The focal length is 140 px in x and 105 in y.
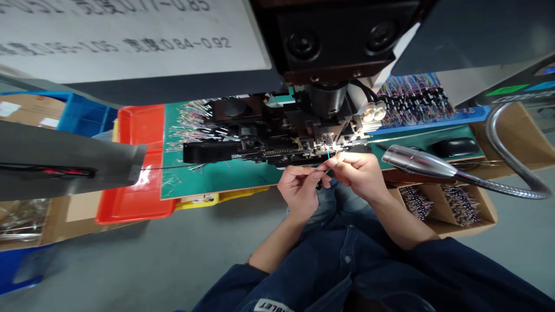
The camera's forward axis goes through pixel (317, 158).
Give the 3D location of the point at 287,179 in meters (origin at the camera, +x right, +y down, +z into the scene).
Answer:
(-0.050, 0.047, 0.231)

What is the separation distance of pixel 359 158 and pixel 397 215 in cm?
16.6

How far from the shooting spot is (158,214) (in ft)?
1.547

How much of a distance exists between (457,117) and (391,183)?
0.610 metres

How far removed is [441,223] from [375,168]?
114.9cm

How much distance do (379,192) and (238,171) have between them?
1.054ft

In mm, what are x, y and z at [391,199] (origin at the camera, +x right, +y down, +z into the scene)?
(128, 96, 236)

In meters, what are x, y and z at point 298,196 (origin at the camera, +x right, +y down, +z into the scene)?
(-0.033, 0.088, 0.235)

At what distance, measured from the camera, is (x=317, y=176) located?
0.221 metres

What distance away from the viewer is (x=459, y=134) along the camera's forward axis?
0.360 meters

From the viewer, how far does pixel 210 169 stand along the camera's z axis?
342 mm

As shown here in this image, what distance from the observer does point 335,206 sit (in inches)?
17.60

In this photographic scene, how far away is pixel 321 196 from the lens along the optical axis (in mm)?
406

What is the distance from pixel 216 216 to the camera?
1.070 metres

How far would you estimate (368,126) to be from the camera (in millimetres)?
208

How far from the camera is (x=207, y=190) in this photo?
1.087 feet
